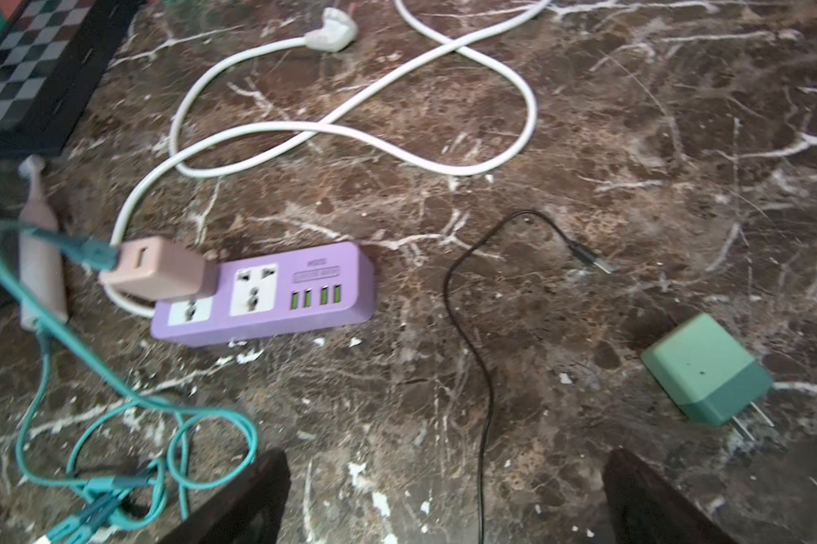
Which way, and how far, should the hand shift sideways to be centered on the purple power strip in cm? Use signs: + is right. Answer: -9.7
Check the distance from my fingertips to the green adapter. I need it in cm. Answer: 16.2
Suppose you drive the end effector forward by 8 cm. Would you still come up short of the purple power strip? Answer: Yes
